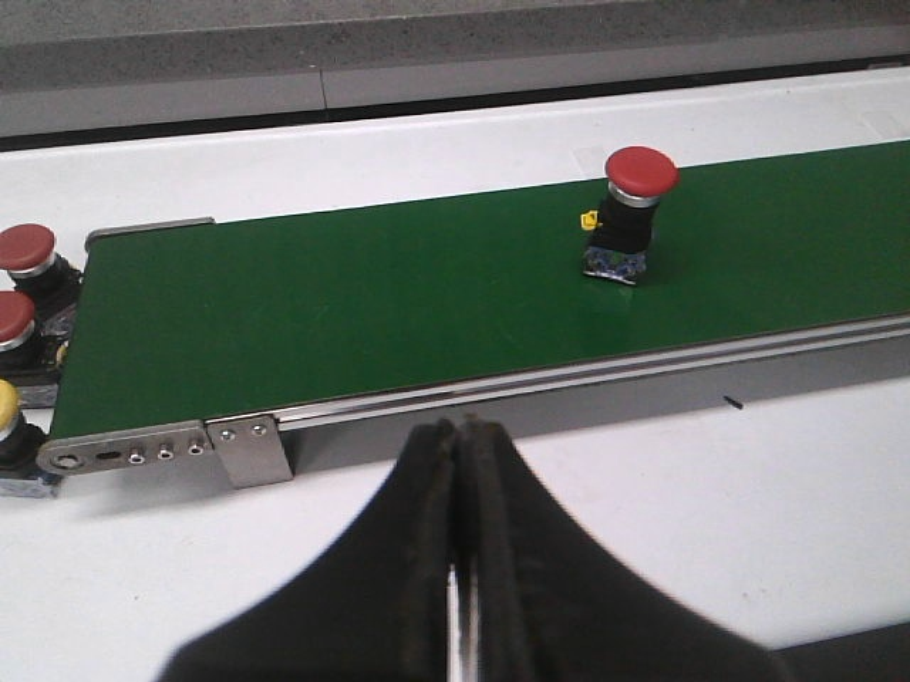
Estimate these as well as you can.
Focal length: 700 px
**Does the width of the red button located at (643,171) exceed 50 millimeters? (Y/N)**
N.

